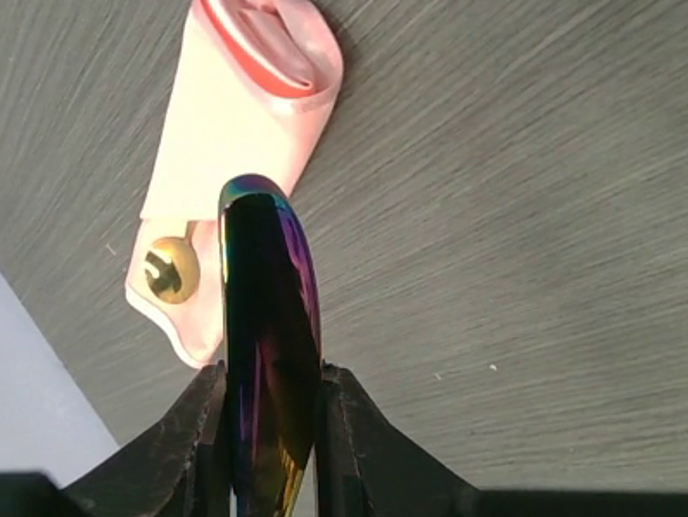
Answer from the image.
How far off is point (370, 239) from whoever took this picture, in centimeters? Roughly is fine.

Approximately 32 cm.

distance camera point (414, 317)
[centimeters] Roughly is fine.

Roughly 33 cm.

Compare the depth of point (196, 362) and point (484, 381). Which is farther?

I think point (196, 362).

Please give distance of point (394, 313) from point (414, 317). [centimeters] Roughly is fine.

Just about 1 cm.

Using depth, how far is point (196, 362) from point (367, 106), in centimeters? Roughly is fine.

About 22 cm, straight-line.

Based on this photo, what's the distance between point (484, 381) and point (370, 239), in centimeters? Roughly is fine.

My estimate is 9 cm.

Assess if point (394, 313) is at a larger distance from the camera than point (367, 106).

yes

